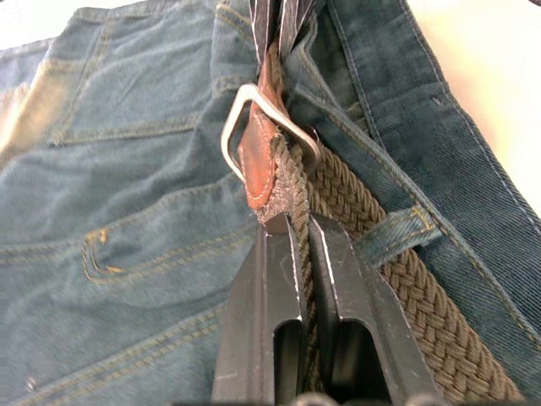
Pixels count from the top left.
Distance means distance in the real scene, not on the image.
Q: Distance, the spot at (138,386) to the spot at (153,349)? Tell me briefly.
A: ~1.7 cm
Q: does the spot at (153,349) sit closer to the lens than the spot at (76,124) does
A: Yes.
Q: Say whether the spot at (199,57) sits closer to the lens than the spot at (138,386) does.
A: No.
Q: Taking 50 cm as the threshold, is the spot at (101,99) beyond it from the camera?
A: No.
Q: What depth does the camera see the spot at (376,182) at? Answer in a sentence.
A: I'd estimate 14.1 cm.
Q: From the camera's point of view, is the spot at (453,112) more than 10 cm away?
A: Yes.
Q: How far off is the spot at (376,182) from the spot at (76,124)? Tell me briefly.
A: Straight line: 24.3 cm.
